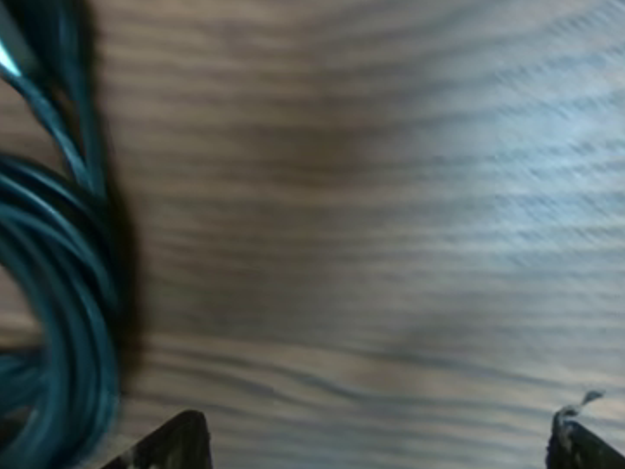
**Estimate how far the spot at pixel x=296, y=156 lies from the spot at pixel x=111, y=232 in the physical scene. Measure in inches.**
roughly 2.3 inches

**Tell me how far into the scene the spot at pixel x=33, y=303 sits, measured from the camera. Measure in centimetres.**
roughly 16.5 centimetres

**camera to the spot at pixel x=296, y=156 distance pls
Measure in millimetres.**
roughly 161 millimetres

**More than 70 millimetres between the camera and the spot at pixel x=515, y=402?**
yes

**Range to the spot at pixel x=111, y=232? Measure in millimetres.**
roughly 171 millimetres

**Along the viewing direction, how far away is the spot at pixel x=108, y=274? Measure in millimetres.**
roughly 168 millimetres

